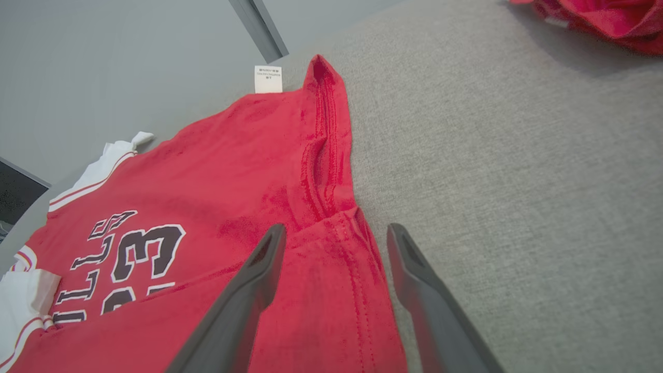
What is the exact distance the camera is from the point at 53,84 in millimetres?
647

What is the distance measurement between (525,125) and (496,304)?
10.1 centimetres

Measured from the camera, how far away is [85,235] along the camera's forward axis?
25.2 cm

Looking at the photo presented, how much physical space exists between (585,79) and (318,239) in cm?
18.0

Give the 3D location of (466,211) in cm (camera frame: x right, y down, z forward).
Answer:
(6.8, 0.2, 12.8)

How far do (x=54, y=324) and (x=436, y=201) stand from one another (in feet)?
1.007

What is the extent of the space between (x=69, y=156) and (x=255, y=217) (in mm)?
1081

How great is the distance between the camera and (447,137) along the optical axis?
153 millimetres

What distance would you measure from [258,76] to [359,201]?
166 millimetres

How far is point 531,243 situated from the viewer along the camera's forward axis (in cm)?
11.2

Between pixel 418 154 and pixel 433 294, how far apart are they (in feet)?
0.334

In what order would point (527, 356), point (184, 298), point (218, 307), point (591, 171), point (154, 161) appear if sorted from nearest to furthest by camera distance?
point (218, 307) → point (527, 356) → point (591, 171) → point (184, 298) → point (154, 161)

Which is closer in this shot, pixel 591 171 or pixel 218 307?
pixel 218 307

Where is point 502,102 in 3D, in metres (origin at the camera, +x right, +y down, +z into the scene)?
(0.104, -0.064, 0.153)

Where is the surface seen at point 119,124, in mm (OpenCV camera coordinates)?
(-639, -253, 763)

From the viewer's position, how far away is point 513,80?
16.0cm

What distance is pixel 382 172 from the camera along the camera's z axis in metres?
0.157

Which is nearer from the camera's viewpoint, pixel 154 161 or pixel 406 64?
pixel 406 64

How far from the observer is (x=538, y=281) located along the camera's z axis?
0.105 m

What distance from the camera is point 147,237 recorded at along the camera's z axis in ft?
0.668

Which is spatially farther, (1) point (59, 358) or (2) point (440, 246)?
(1) point (59, 358)

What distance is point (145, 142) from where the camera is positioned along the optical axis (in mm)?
331

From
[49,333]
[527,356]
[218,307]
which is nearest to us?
[218,307]
